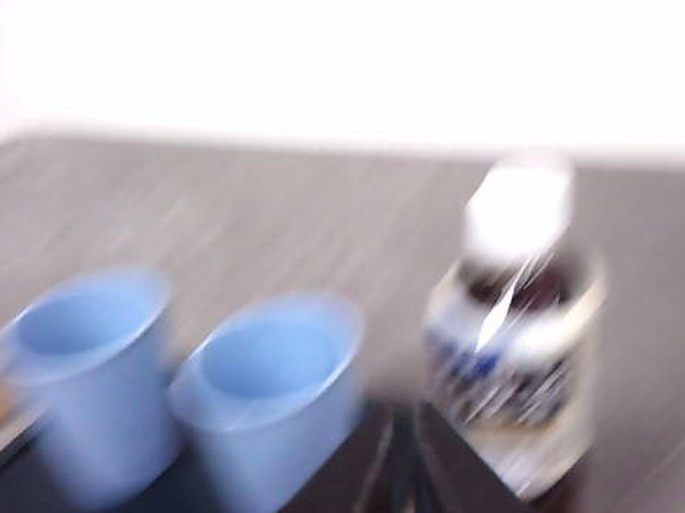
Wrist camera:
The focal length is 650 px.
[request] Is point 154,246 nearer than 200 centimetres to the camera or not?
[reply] Yes
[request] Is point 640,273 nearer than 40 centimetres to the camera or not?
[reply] No
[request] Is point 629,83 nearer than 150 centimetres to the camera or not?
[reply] Yes
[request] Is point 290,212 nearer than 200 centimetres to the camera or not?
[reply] Yes
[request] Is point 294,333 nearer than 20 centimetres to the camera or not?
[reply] No
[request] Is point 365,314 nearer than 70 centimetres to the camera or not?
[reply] Yes
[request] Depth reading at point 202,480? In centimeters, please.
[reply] 41 centimetres
